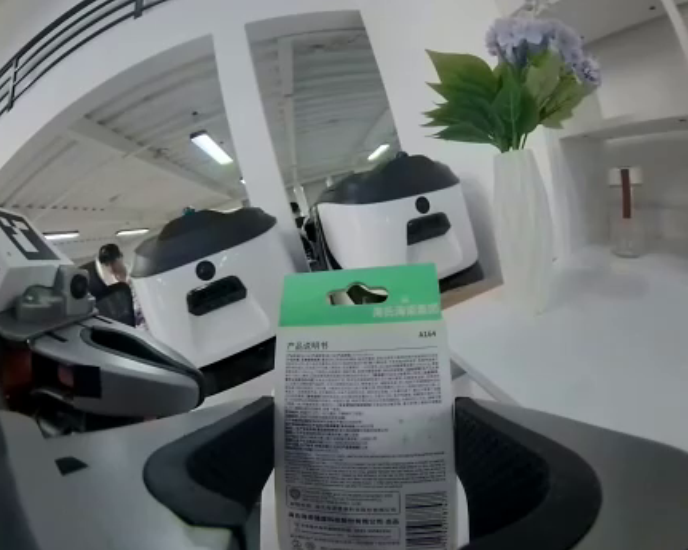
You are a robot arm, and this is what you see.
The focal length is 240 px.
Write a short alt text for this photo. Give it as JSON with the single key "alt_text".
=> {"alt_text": "A robot gripper holds a green and white package covered in Chinese text, with white and black machines behind it and a vase of purple flowers on the right."}
Which object lies further away from the lens, the surface at (313, 88) or the surface at (484, 118)?
=> The surface at (313, 88) is deeper.
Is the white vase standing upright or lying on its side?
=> Standing upright
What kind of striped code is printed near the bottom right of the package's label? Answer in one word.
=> Barcode
Which is nearer to us in this shot, the small flat packet at (366, 415) or the surface at (420, 223)?
=> The nearer one is the small flat packet at (366, 415).
